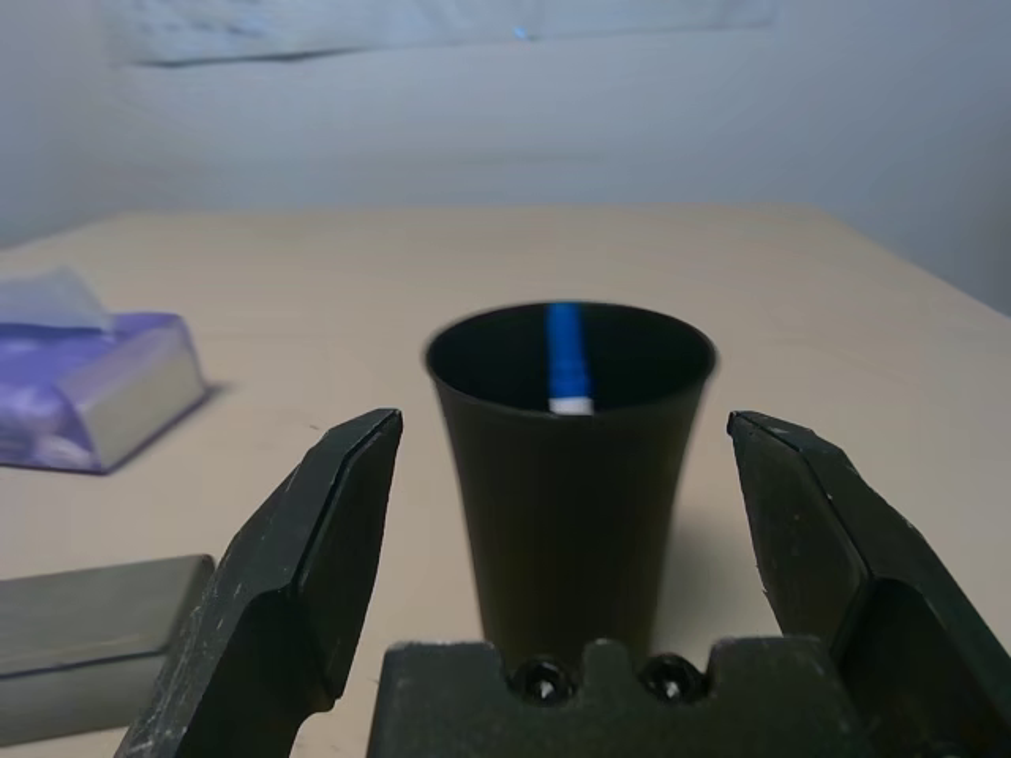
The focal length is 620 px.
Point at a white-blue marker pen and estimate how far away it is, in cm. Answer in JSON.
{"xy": [566, 356], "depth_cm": 21.0}
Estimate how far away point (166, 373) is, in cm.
38.4
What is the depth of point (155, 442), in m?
0.370
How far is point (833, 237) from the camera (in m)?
0.788
